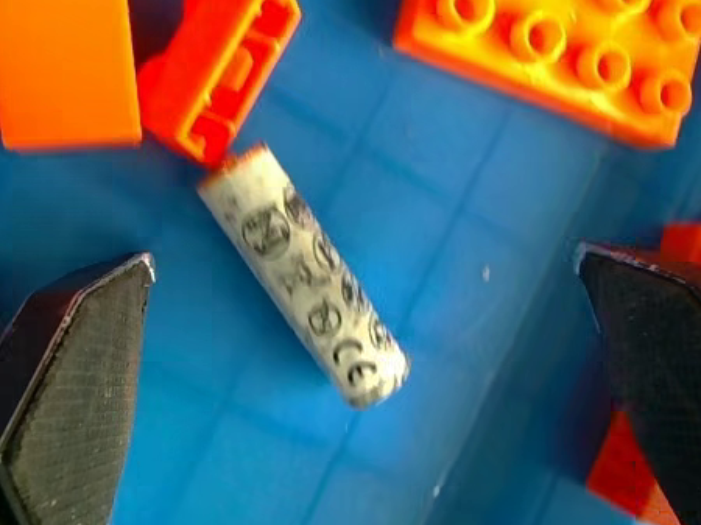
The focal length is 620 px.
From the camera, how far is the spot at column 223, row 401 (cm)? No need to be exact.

10

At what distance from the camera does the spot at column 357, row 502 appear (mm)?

115

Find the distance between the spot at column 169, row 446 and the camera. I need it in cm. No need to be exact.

10

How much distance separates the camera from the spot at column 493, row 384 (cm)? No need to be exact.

12

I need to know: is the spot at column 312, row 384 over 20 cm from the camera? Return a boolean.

False

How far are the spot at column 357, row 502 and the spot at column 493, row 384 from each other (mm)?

35

